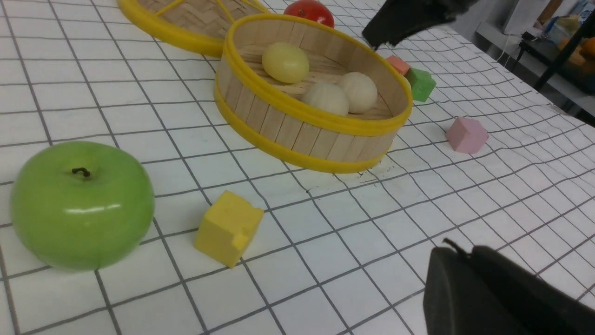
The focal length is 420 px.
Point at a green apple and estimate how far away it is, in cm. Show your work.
Position in the image: (81, 196)
Edges: (82, 141), (82, 270)
Size in pixels = 270 - 141 = 129 px
Real size ≈ 7.7 cm
Depth = focal length × real size / size in pixels = 420 × 7.7 / 129 = 25.1 cm
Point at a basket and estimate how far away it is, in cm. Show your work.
Position in the image: (327, 142)
Edges: (220, 61), (398, 129)
Size in pixels = √((398 - 220)² + (129 - 61)²) = 191 px
Real size ≈ 19.6 cm
Depth = focal length × real size / size in pixels = 420 × 19.6 / 191 = 43.1 cm
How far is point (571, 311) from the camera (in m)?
0.088
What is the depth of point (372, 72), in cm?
54.5
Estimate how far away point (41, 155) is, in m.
0.245
